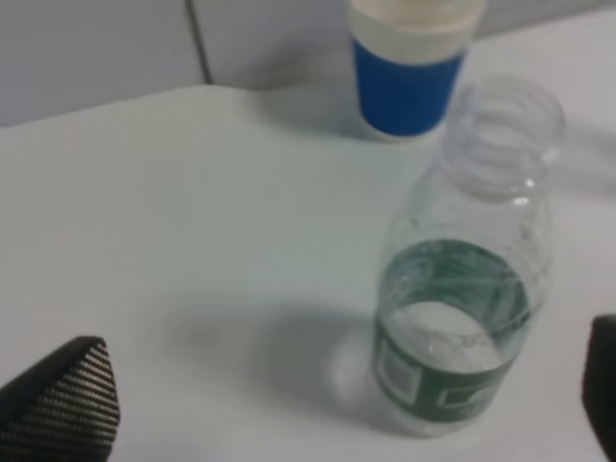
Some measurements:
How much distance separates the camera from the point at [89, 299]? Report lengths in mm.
302 mm.

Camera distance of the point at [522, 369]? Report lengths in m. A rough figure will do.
0.28 m.

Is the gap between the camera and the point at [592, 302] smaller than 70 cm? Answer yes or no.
Yes.

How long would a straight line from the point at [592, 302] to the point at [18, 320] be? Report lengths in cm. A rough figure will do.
29 cm.

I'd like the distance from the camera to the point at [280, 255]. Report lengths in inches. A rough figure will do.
13 in.

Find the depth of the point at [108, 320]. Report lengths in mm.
293 mm.

